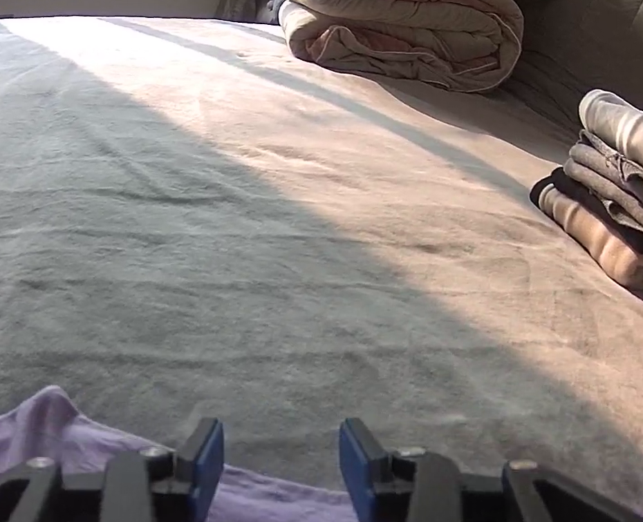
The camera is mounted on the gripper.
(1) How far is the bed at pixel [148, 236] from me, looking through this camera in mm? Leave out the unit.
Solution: 326
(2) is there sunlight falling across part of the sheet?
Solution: yes, there is
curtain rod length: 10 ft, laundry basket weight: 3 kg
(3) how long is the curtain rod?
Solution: 10 ft
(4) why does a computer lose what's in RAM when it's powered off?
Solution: Ordinary RAM is volatile, so it needs constant power to keep its data.
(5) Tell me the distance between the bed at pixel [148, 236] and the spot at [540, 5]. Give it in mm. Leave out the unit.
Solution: 1160
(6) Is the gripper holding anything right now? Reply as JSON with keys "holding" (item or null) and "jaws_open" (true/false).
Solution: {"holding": null, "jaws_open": true}
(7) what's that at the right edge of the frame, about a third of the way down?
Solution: a stack of folded clothes
